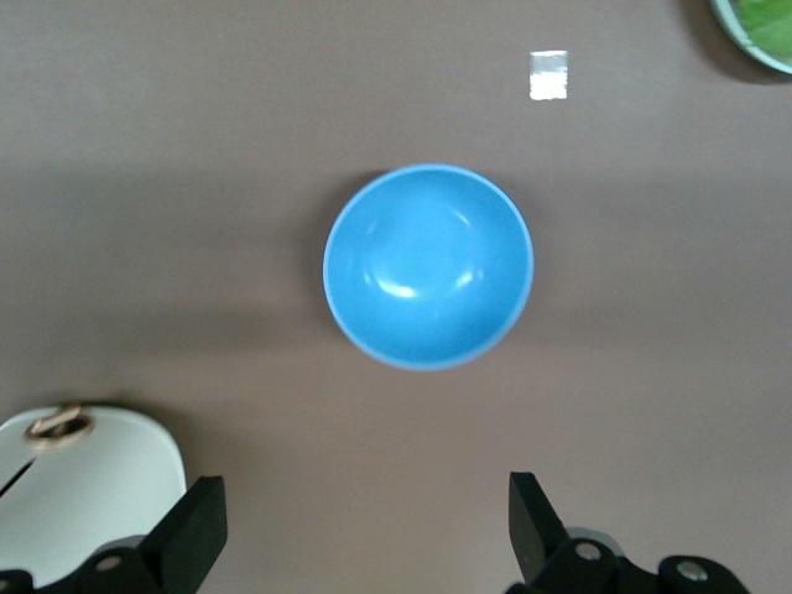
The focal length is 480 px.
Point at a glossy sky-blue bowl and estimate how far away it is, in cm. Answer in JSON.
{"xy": [427, 266], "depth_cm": 35.0}
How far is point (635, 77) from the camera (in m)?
0.331
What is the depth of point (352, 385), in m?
0.388
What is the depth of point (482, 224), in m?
0.328
